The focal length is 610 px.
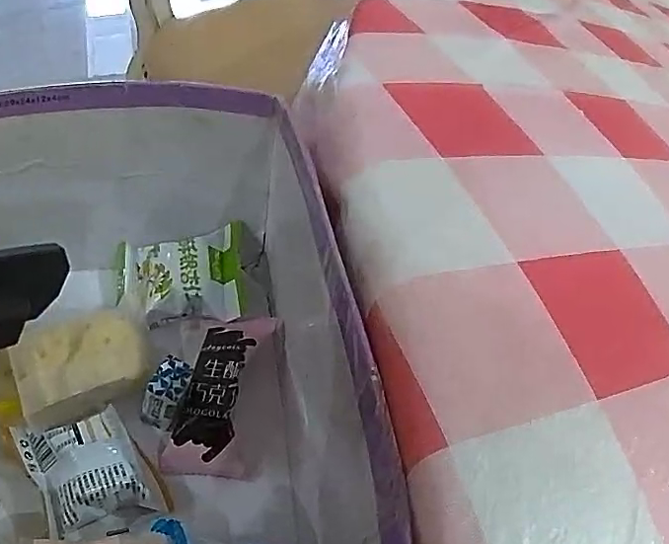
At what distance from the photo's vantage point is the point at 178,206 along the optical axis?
0.321 meters

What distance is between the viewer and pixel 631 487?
162mm

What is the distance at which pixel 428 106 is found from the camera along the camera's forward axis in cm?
27.4

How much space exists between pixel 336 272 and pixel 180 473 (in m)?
0.127

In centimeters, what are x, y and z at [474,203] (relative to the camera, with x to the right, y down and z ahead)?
(5.4, -2.8, 23.1)

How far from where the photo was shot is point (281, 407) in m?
0.292

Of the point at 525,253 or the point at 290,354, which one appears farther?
the point at 290,354

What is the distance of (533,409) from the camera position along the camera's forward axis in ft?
0.566

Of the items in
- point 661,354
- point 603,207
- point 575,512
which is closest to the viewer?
point 575,512

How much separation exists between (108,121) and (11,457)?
6.67 inches

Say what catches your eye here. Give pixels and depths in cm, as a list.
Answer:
- green-white packet [181,274]: 30.9 cm
- purple-rimmed white box [365,454]: 18.2 cm
- pale yellow cake [73,365]: 25.8 cm

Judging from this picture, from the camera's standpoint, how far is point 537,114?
295mm

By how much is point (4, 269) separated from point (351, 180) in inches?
5.86

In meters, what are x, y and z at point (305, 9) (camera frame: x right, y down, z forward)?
(-0.030, -0.464, 1.001)

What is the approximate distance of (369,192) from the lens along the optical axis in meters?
0.226

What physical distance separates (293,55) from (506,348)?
2.564 ft

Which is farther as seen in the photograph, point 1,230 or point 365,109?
point 1,230

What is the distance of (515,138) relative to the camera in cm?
27.2
